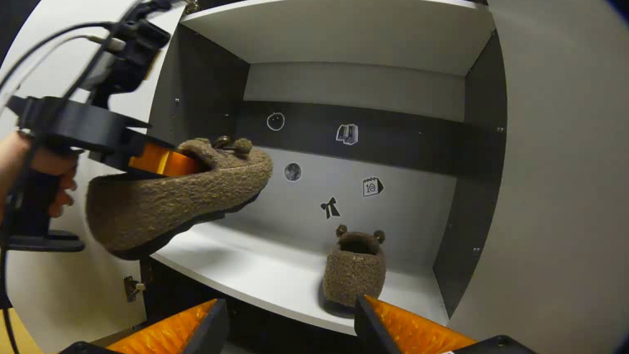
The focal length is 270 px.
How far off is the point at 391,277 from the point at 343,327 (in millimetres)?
184

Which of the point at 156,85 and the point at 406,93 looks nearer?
the point at 156,85

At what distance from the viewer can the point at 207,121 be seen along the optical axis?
0.492 m

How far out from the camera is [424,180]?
48.1 cm

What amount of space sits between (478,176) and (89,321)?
64.5 centimetres

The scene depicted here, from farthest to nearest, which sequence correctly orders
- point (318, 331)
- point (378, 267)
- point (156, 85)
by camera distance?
point (318, 331), point (156, 85), point (378, 267)

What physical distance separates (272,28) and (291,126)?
0.801 feet

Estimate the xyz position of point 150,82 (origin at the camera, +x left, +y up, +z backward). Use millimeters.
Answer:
(252, 174, -328)

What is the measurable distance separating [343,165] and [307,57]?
0.280m

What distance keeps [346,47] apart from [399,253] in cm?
46.9

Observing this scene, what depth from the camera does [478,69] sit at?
33.8 centimetres

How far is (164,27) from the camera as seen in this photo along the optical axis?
0.312 metres

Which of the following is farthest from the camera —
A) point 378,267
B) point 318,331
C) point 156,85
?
point 318,331

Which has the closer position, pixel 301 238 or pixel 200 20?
pixel 200 20

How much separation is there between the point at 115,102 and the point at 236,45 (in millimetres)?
302

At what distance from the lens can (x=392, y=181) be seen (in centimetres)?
50.0

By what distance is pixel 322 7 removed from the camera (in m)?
0.307

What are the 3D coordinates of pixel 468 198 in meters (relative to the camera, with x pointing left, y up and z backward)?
(-0.236, -0.033, -0.349)

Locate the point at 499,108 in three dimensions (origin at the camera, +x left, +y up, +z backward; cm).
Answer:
(-22.7, 9.5, -24.9)

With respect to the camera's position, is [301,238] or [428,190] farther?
[301,238]

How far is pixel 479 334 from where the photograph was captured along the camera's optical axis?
14.3cm

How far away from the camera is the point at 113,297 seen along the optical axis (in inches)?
11.43

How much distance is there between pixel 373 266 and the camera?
27.1 cm
